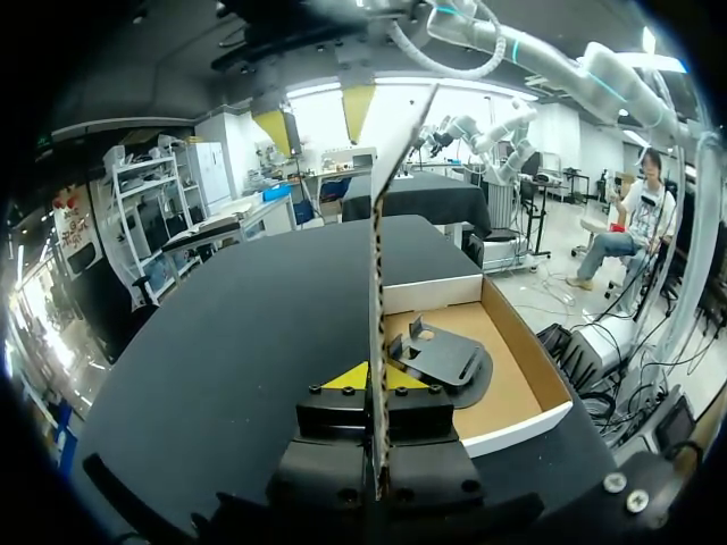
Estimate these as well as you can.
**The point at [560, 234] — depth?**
2.31 m

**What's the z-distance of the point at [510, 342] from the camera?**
0.22 m

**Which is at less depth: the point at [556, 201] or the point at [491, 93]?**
the point at [491, 93]

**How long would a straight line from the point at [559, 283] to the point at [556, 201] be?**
3.74 m

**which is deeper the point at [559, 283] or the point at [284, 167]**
the point at [284, 167]

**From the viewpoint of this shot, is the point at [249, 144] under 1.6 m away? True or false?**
false

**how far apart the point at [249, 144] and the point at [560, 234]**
5.50 m

